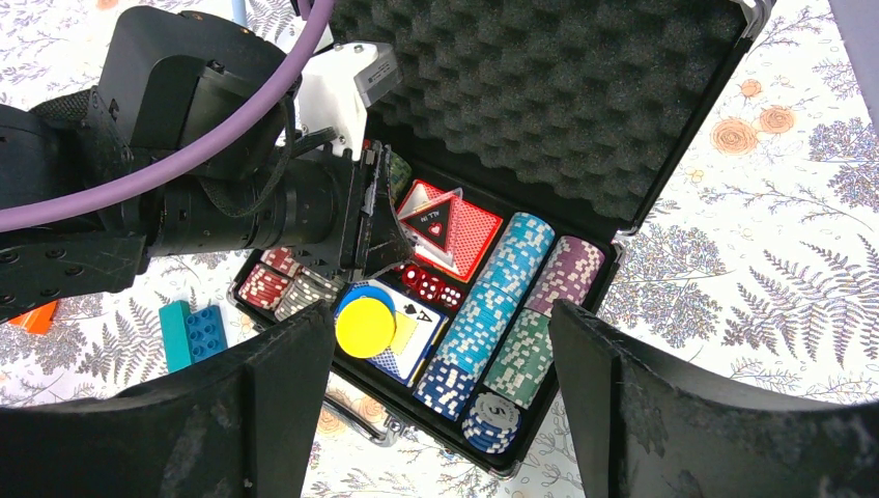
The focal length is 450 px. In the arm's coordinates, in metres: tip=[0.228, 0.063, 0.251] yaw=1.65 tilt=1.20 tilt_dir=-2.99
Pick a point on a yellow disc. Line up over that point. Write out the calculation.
Yellow disc: at (364, 322)
Spot straight below the gripper: (494, 362)
Gap right in the image: about -0.107 m
Gap up in the image: about 0.035 m
Image right, in the arm's axes = (cos(yaw), sin(yaw)) = (cos(1.65), sin(1.65)) = (-0.079, 0.997)
Image up, in the arm's axes = (-sin(yaw), cos(yaw)) = (-0.997, -0.079)
Move = gap right * image right + gap up * image up = -0.107 * (-0.079, 0.997) + 0.035 * (-0.997, -0.079) = (-0.026, -0.109) m
Target = tip + move = (0.228, 0.063) + (-0.026, -0.109) = (0.202, -0.046) m
Distance to move = sqrt((-0.026)^2 + (-0.109)^2) = 0.112 m
Lined up to begin with (within 0.02 m)? 0.112 >= 0.02, so no
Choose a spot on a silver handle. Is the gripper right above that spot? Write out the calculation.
Silver handle: at (379, 438)
Spot straight below the gripper: (494, 362)
Gap right in the image: about -0.101 m
Gap up in the image: about -0.059 m
Image right, in the arm's axes = (cos(yaw), sin(yaw)) = (cos(1.65), sin(1.65)) = (-0.079, 0.997)
Image up, in the arm's axes = (-sin(yaw), cos(yaw)) = (-0.997, -0.079)
Move = gap right * image right + gap up * image up = -0.101 * (-0.079, 0.997) + (-0.059) * (-0.997, -0.079) = (0.067, -0.096) m
Target = tip + move = (0.228, 0.063) + (0.067, -0.096) = (0.295, -0.033) m
Distance to move = sqrt(0.067^2 + (-0.096)^2) = 0.117 m
Lined up (within 0.02 m)? 0.117 >= 0.02, so no
